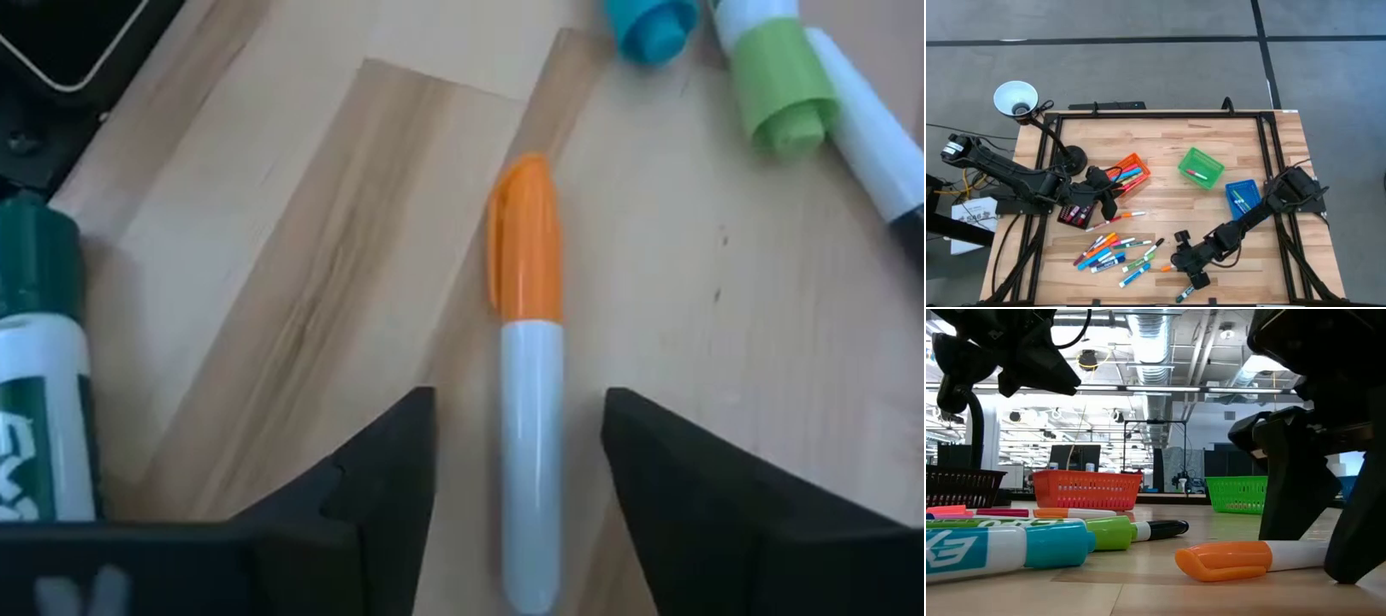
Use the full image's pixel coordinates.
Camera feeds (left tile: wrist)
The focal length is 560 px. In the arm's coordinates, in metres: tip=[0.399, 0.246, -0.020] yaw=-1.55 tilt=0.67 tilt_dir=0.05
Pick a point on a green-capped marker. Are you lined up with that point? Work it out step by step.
Green-capped marker: pixel (31, 394)
Going straight down, the gripper lands at: (523, 405)
Offset right in the picture ≈ -0.082 m
Offset up in the picture ≈ -0.001 m
Picture right, in the arm's axes = (cos(yaw), sin(yaw)) = (cos(-1.55), sin(-1.55)) = (0.021, -1.000)
Picture up, in the arm's axes = (-sin(yaw), cos(yaw)) = (1.000, 0.021)
Move = offset right × picture right + offset up × picture up = -0.082 × (0.021, -1.000) + (-0.001) × (1.000, 0.021) = (-0.003, 0.082) m
Goal = tip + move = (0.399, 0.246) + (-0.003, 0.082) = (0.396, 0.328) m
Distance to move = √((-0.003)² + 0.082²) = 0.082 m
Lined up (within 0.02 m)? 0.082 ≥ 0.02, so no
